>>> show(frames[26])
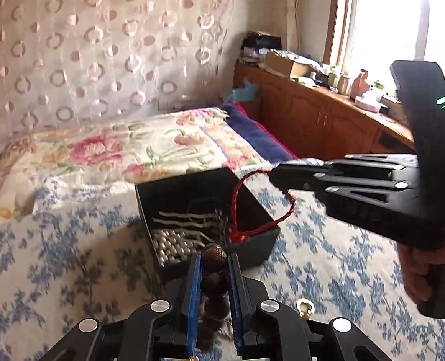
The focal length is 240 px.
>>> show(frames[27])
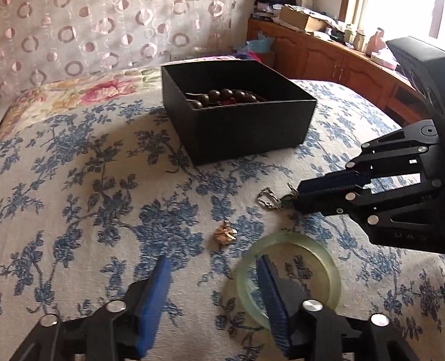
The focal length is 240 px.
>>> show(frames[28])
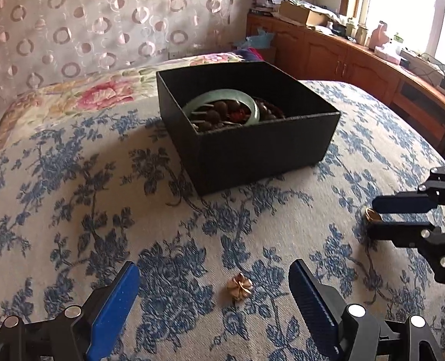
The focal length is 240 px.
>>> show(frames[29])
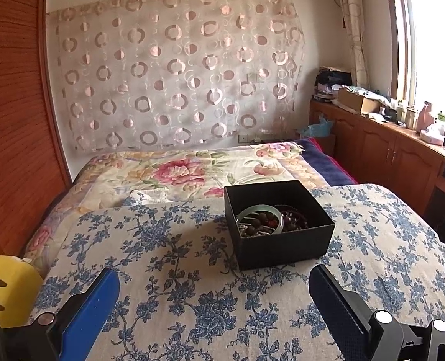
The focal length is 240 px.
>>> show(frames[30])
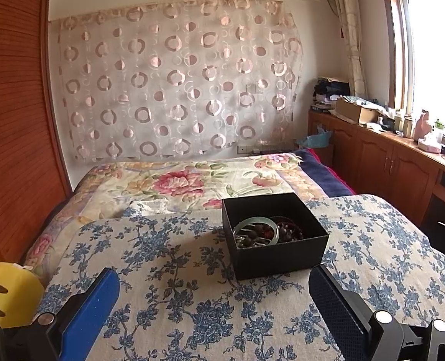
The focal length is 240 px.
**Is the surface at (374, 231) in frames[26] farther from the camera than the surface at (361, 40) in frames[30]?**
No

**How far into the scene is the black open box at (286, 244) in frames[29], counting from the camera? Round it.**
11 inches

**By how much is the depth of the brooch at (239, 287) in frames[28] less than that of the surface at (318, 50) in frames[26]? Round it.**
63 inches

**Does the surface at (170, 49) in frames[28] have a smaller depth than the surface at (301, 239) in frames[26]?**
No

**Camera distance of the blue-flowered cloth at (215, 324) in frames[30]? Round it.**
9 inches

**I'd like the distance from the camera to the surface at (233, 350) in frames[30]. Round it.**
8 inches

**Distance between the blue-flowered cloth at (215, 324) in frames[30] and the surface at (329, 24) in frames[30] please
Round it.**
107 inches

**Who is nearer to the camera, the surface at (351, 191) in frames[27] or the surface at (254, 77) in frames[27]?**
The surface at (351, 191) in frames[27]

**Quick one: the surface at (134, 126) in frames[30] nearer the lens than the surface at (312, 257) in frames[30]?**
No

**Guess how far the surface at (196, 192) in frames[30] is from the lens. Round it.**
45 inches

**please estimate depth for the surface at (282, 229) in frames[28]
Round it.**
6 inches

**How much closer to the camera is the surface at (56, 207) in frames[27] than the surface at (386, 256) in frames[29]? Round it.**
5 inches

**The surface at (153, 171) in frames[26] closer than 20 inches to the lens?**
No

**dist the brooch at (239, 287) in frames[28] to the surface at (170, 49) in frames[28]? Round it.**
83 inches

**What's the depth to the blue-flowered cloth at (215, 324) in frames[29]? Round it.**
9 inches

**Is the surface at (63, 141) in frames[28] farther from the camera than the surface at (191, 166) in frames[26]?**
No

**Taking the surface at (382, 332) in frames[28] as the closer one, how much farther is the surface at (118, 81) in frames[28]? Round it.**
38 inches

